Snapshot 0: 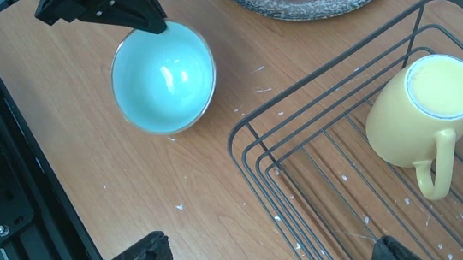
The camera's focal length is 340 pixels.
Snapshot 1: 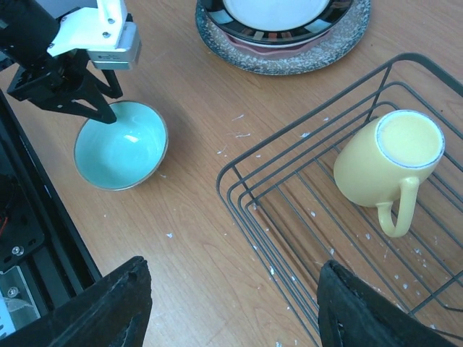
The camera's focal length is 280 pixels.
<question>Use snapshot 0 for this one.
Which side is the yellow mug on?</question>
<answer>Right</answer>
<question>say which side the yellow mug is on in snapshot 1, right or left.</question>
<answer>Right</answer>
